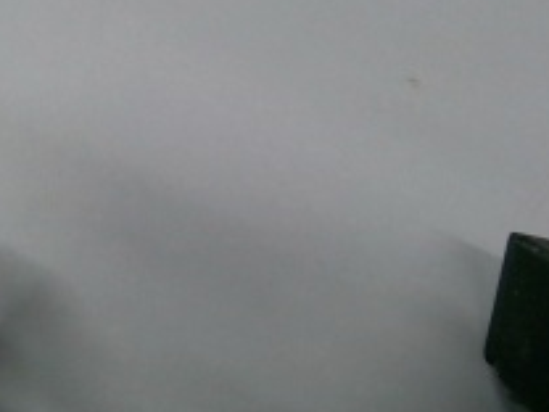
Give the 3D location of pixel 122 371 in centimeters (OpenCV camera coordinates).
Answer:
(-2.5, 2.8, 9.3)

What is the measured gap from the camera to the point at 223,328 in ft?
0.327

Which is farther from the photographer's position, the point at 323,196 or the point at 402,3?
the point at 402,3

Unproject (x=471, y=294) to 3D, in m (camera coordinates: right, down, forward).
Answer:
(0.035, 0.016, 0.110)

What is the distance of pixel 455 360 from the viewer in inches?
4.10

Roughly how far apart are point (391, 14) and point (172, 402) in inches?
4.01

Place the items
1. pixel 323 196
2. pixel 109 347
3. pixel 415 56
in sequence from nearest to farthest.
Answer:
pixel 109 347, pixel 323 196, pixel 415 56

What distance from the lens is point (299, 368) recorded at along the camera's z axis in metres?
0.099

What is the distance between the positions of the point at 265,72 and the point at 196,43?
0.68 inches

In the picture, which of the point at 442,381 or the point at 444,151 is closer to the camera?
the point at 442,381

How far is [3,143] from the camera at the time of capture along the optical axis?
109 millimetres

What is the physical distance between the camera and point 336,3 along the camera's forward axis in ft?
0.464

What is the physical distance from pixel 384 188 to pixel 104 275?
57mm

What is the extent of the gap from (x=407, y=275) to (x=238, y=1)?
75mm

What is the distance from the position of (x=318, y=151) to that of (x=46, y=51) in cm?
6.4

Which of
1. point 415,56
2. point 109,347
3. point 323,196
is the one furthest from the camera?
point 415,56

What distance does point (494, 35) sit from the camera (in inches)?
5.62

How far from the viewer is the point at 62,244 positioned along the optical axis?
0.333ft

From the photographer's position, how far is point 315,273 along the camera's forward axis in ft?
0.352

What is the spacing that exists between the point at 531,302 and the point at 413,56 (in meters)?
0.072

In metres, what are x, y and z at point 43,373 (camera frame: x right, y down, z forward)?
(-0.038, 0.028, 0.090)

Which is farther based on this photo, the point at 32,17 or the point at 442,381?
the point at 32,17

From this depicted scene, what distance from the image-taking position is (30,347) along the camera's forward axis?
0.092 meters
